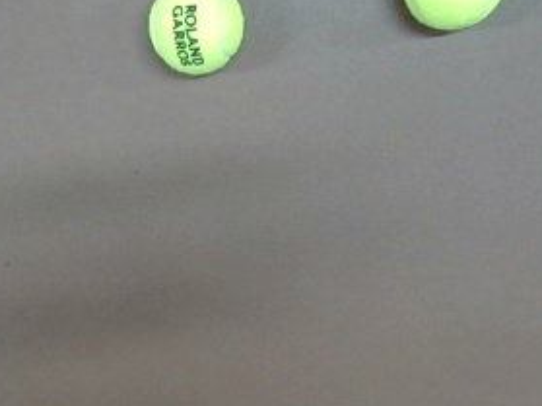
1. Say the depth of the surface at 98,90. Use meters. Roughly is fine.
0.58 m
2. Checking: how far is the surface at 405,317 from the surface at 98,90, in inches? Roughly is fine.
12 in
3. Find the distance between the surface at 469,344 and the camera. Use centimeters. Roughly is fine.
63 cm
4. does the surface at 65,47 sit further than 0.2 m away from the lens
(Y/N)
Y
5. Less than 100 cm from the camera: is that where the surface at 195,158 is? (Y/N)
Y
